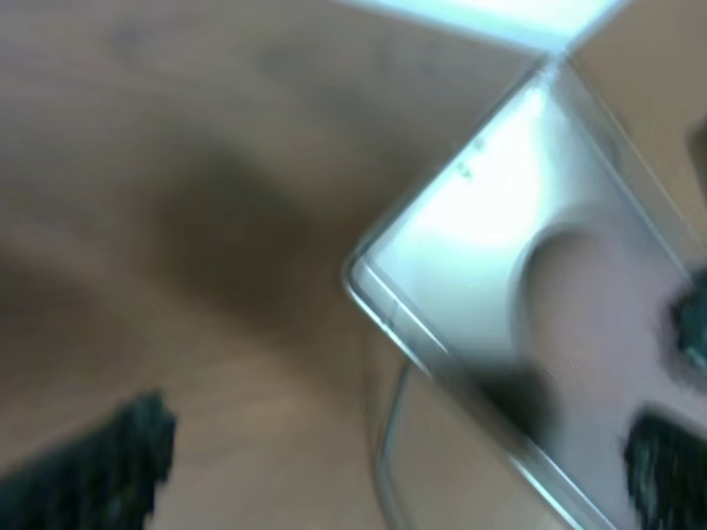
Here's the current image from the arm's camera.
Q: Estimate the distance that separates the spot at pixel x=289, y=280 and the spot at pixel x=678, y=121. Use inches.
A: About 29.8 inches.
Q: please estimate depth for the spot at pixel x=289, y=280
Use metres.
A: About 0.299 metres.
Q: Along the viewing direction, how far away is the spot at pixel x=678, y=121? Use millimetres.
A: About 732 millimetres.
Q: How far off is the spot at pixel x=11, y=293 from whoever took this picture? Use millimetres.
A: About 219 millimetres.
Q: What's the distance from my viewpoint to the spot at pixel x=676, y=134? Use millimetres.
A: About 738 millimetres.
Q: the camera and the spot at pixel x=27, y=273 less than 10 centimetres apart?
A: No.
